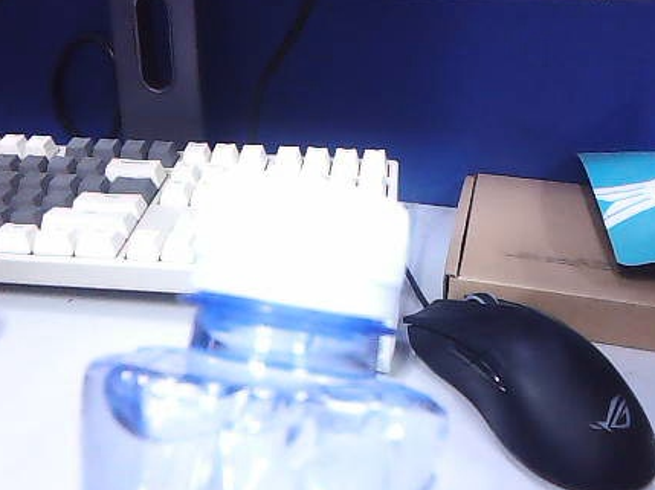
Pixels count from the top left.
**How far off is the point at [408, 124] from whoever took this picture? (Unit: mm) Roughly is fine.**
513 mm

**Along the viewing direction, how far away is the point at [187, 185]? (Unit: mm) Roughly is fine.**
424 mm

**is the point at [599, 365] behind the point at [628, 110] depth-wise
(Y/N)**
N

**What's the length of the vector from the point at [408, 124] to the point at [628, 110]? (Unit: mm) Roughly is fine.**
150 mm

